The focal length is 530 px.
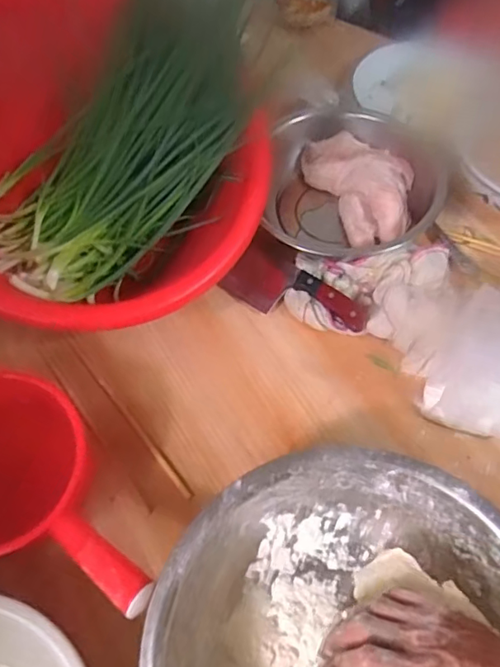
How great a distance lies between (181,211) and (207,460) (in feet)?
1.07

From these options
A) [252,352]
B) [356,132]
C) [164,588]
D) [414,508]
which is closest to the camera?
[164,588]

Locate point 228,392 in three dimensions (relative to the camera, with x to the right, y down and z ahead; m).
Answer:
(-0.027, 0.074, 0.665)

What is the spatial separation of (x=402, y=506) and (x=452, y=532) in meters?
0.05

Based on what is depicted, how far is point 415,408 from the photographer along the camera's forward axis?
659mm

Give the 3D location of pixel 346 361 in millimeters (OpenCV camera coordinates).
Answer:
(126, 37, 691)

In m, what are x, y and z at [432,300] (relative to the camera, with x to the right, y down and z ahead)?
(0.229, -0.041, 0.665)

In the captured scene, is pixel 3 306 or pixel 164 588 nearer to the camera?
pixel 164 588

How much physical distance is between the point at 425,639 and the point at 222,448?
0.29 metres

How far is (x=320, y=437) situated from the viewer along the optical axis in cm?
64.7

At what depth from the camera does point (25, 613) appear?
48.5 centimetres

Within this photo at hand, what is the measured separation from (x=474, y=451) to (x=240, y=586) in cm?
31.4

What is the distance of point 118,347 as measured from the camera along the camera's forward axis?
0.68m

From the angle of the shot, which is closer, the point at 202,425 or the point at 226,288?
the point at 202,425

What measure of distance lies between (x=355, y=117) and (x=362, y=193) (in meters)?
0.13

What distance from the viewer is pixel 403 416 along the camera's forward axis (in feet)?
2.15

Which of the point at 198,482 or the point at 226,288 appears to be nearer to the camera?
the point at 198,482

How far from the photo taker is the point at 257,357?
68.9 centimetres

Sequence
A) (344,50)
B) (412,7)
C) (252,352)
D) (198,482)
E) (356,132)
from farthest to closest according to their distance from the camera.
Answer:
(412,7)
(344,50)
(356,132)
(252,352)
(198,482)

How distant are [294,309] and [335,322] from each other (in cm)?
5.7

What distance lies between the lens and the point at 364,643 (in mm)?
435

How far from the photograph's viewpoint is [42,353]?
68.9 cm

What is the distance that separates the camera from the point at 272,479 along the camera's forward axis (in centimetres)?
51.4
